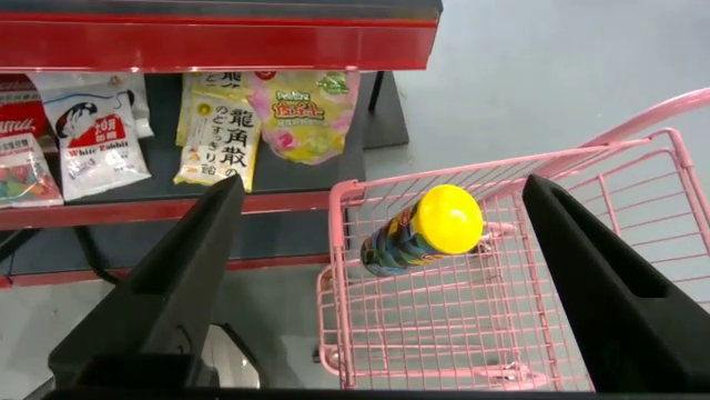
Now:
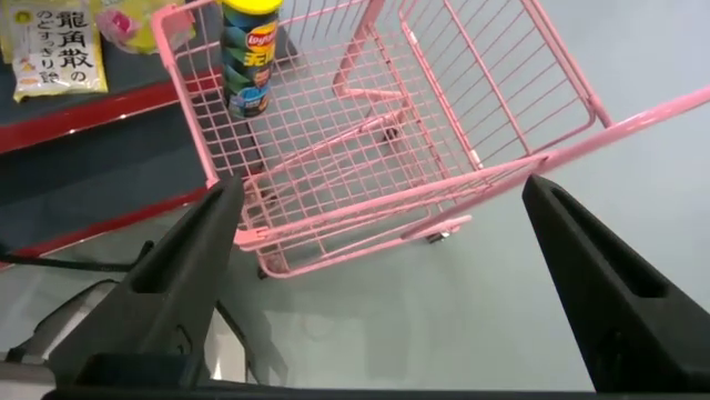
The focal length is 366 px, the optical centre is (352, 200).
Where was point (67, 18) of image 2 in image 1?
[238, 116]
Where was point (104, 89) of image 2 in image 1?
[249, 188]
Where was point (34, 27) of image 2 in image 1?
[210, 120]
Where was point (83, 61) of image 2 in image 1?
[240, 160]
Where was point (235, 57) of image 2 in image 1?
[402, 256]
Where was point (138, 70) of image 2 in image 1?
[281, 177]
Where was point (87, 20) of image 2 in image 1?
[253, 121]
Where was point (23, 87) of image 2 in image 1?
[185, 173]
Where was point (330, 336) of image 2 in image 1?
out of view
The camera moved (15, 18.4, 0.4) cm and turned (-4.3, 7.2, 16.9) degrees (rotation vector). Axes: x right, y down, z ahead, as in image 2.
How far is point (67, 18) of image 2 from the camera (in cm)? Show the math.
In image 1: (238, 116)
Lens distortion: small
Without the rotation = (238, 116) rotated by (4.3, -7.2, -16.9) degrees = (158, 128)
Parallax in y = 128 - 18 = 110 px
Pixels from centre = 128 - 200 = -72 px
Depth = (focal length · move down - pixels from centre · move ahead) / parallax = (366 · 18.4 - (-72) · 0.4) / 110 = (6734.4 - (-28.8)) / 110 = 6763.2 / 110 = 61.5 cm
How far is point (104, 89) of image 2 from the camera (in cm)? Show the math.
In image 1: (249, 188)
Lens distortion: small
Without the rotation = (249, 188) rotated by (4.3, -7.2, -16.9) degrees = (195, 199)
Parallax in y = 199 - 89 = 110 px
Pixels from centre = 199 - 200 = -1 px
Depth = (focal length · move down - pixels from centre · move ahead) / parallax = (366 · 18.4 - (-1) · 0.4) / 110 = (6734.4 - (-0.4)) / 110 = 6734.8 / 110 = 61.2 cm
